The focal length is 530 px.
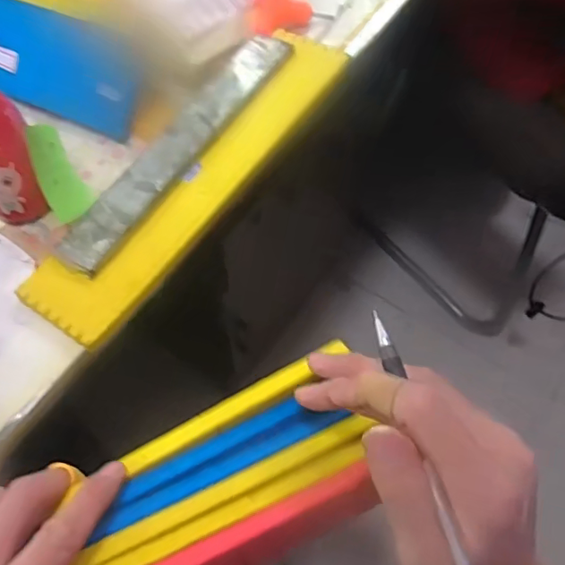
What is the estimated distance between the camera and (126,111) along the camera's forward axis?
0.455m

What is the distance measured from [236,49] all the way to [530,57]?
1.416ft

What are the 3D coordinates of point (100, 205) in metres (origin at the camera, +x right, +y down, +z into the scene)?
(-0.143, -0.058, 0.396)

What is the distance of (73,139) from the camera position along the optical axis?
0.449 m

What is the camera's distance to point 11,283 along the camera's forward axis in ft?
1.240

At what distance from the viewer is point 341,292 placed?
1175 mm

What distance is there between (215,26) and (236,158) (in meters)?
0.139

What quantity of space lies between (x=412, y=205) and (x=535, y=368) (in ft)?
1.291

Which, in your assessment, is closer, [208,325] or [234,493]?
[234,493]

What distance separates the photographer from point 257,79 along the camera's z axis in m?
0.468

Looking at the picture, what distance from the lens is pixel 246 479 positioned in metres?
0.312

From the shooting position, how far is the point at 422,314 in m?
1.175

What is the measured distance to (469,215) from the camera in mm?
1121

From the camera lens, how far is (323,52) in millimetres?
491

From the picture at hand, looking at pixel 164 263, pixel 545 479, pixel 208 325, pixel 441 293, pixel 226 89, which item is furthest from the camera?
pixel 441 293

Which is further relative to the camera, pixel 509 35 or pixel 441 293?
pixel 441 293

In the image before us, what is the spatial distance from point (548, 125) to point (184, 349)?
0.568 m

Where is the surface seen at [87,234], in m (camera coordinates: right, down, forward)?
(-0.150, -0.035, 0.383)

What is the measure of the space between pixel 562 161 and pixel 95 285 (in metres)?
0.665

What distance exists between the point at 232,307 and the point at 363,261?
48.5cm

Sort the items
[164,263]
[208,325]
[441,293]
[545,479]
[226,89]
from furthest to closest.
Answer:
[441,293], [545,479], [208,325], [226,89], [164,263]

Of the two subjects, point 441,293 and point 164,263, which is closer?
point 164,263

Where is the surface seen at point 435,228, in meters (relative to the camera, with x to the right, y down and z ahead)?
(0.298, -0.100, 1.151)
